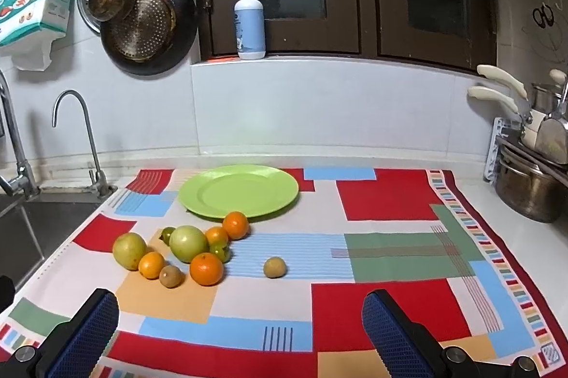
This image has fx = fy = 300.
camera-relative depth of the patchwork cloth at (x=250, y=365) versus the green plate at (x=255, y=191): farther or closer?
closer
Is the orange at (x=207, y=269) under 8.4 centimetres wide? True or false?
true
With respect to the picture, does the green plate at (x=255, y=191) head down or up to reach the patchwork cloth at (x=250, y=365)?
down
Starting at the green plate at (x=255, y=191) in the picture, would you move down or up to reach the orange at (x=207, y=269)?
down
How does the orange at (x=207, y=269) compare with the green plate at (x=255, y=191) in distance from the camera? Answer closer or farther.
closer
